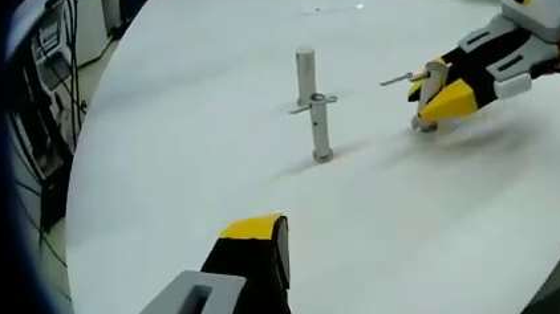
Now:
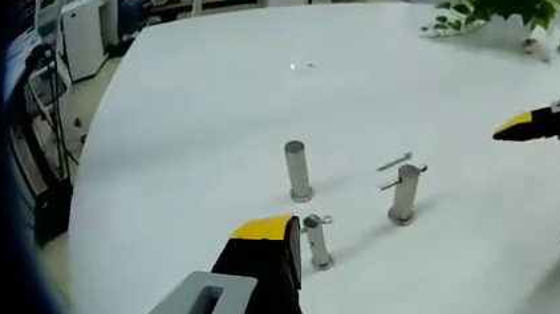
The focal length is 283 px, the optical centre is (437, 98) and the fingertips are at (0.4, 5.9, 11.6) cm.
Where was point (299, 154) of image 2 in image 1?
[308, 59]
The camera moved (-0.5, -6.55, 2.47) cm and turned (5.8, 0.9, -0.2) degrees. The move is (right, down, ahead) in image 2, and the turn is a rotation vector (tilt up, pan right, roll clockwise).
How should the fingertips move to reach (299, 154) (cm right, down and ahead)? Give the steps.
Same point in image 1: (308, 59)
Lens distortion: too large to triangulate
Depth by eye ≈ 22.7 cm
Right of the camera ≈ -12.3 cm
Down from the camera ≈ 5.0 cm
Offset = (right, down, depth) − fingertips = (-12.3, 5.0, 22.7) − (0.4, 5.9, 11.6) = (-12.7, -0.9, 11.1) cm
Between the fingers? no
